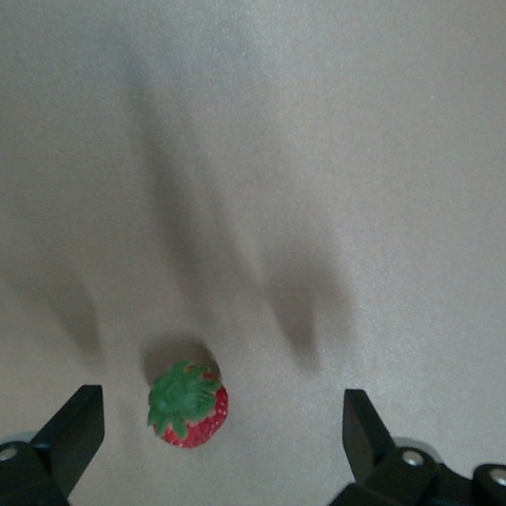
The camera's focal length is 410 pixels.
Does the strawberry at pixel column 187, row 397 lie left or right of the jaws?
The answer is left.
